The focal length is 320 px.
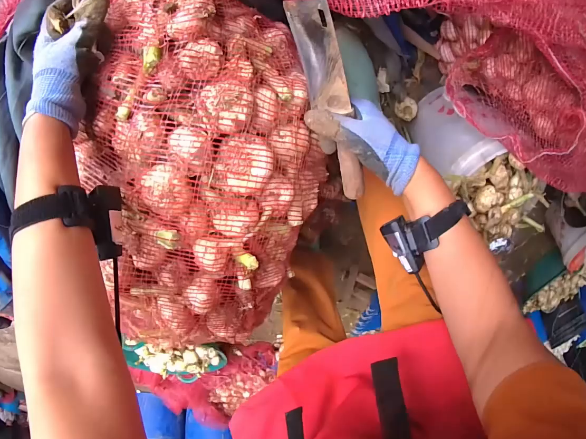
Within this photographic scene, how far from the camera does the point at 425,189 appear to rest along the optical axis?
31.7 cm

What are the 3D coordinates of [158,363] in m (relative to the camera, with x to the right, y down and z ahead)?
(-0.565, 0.619, 1.196)

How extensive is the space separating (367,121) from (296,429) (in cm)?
38.4

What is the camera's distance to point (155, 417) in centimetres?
221.4

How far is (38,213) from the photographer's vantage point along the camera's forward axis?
185mm

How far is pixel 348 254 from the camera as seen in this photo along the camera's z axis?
106.5cm

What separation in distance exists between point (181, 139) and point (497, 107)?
0.45 m

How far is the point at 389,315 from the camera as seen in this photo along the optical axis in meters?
0.45

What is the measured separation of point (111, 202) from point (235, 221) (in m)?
0.12

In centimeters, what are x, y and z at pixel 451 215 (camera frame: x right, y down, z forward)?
(16.5, -0.4, 30.8)

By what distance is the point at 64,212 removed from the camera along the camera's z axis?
0.666ft

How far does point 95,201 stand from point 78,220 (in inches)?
1.85

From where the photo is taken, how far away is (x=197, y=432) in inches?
85.10

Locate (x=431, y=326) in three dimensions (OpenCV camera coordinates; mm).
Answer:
(184, 140, 381)

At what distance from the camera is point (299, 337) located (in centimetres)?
60.6

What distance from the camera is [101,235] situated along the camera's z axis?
0.850 feet
